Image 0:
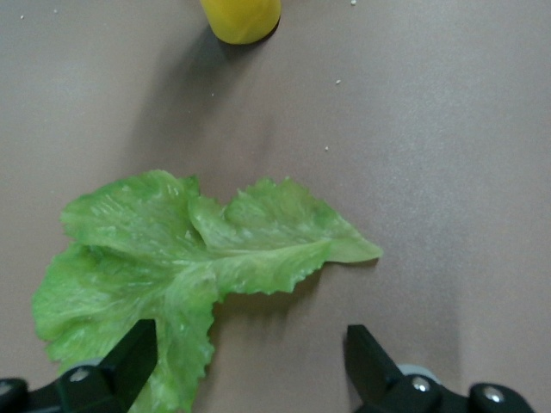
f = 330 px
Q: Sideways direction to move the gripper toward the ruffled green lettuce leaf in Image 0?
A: left
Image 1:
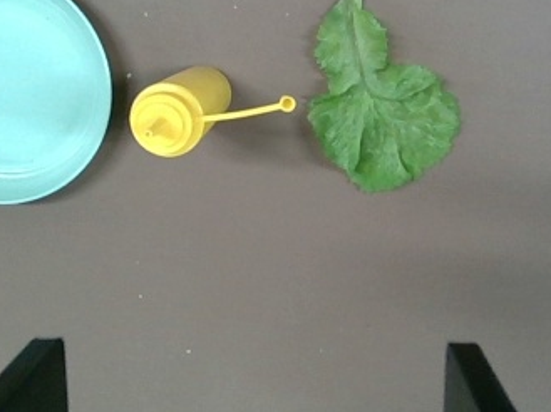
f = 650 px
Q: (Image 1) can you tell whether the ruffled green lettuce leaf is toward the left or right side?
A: right
